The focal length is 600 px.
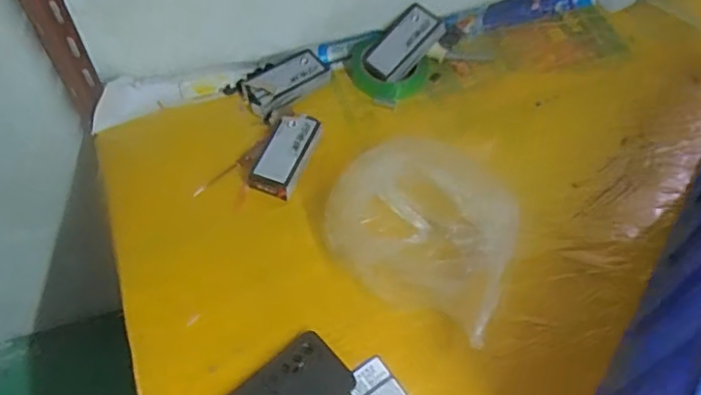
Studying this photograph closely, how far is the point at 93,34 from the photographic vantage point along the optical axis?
70.0 centimetres

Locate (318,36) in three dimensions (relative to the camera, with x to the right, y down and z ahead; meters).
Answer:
(-0.045, -0.222, 0.830)

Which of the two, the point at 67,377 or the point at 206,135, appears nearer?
the point at 206,135

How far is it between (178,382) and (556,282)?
431 mm

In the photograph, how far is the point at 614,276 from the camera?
0.687 metres

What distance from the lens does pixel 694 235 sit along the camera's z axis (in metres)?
0.621

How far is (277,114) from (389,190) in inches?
10.00

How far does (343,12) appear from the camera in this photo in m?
0.813

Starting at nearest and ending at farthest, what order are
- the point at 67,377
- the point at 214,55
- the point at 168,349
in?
the point at 168,349
the point at 214,55
the point at 67,377

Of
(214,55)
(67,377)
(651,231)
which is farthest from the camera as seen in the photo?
(67,377)

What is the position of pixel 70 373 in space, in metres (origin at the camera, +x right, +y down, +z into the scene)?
(-0.597, 0.374, 1.283)

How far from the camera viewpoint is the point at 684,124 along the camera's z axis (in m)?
0.787

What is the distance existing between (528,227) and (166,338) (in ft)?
1.430

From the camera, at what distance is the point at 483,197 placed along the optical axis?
642mm

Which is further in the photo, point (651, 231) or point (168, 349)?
point (651, 231)

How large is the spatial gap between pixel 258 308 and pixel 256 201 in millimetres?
138

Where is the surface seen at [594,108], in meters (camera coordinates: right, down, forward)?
(0.328, -0.120, 0.813)

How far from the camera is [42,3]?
2.063 feet

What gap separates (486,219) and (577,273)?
153 mm

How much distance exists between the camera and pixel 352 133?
798 millimetres

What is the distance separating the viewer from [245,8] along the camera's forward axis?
0.750 metres

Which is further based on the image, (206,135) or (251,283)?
(206,135)

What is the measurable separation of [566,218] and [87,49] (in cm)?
60.7
